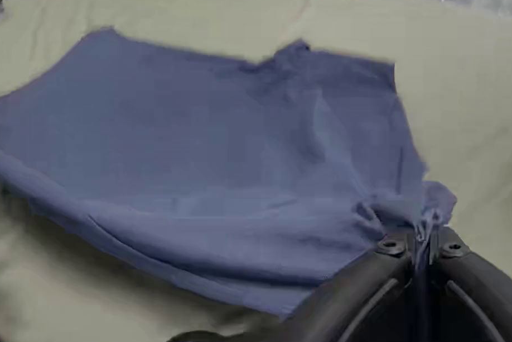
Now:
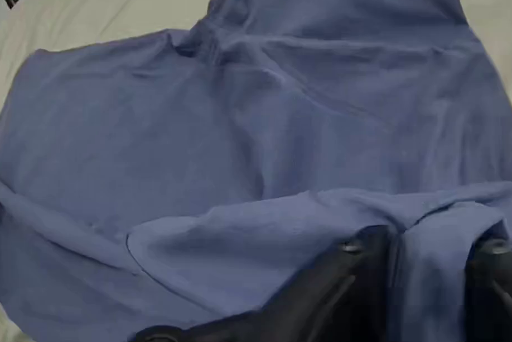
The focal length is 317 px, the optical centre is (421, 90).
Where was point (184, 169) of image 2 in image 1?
[257, 121]
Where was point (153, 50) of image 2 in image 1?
[226, 67]
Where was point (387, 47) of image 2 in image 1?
[361, 93]
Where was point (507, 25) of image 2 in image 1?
[416, 96]
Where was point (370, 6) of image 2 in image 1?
[356, 74]
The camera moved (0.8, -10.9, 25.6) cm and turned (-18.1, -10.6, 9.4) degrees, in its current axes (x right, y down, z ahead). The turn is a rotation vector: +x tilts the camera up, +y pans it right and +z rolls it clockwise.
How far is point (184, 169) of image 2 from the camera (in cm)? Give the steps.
Match in image 1: (257, 121)
Lens distortion: too large to triangulate
Depth ~ 16.5 cm
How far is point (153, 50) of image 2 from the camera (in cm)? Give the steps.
Match in image 1: (226, 67)
Lens distortion: too large to triangulate
Depth ~ 22.5 cm
